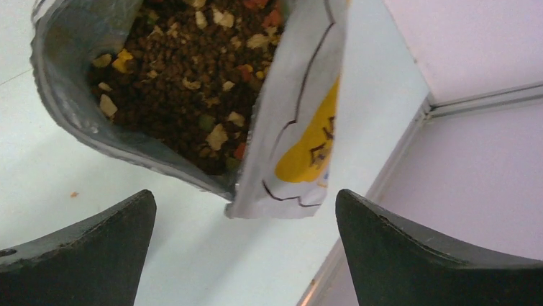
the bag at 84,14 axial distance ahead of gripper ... 7.5 cm
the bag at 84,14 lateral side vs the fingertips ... left
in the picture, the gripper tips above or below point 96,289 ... above
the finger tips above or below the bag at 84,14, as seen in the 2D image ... below
